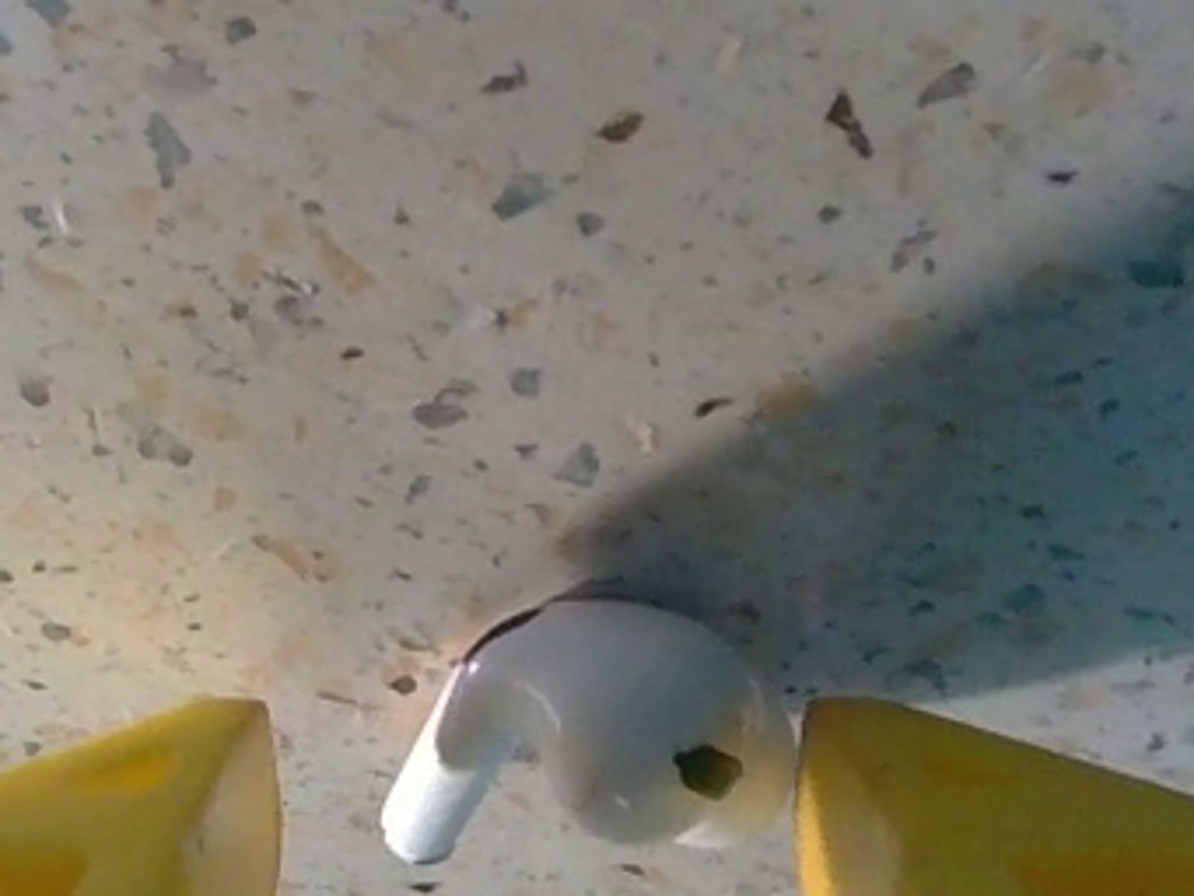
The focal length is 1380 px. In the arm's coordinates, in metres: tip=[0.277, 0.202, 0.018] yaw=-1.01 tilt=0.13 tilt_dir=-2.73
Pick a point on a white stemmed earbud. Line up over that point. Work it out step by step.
White stemmed earbud: at (656, 733)
Where the gripper would land: (536, 768)
Gap right in the picture: about 0.008 m
Gap up in the picture: about 0.007 m
Picture right, in the arm's axes = (cos(yaw), sin(yaw)) = (cos(-1.01), sin(-1.01)) = (0.532, -0.847)
Picture up, in the arm's axes = (-sin(yaw), cos(yaw)) = (0.847, 0.532)
Move = gap right * picture right + gap up * picture up = 0.008 * (0.532, -0.847) + 0.007 * (0.847, 0.532) = (0.010, -0.003) m
Goal = tip + move = (0.277, 0.202) + (0.010, -0.003) = (0.287, 0.199) m
Length of the move = sqrt(0.010^2 + (-0.003)^2) = 0.010 m
Lined up before the move (within 0.02 m)? 0.010 < 0.02, so yes
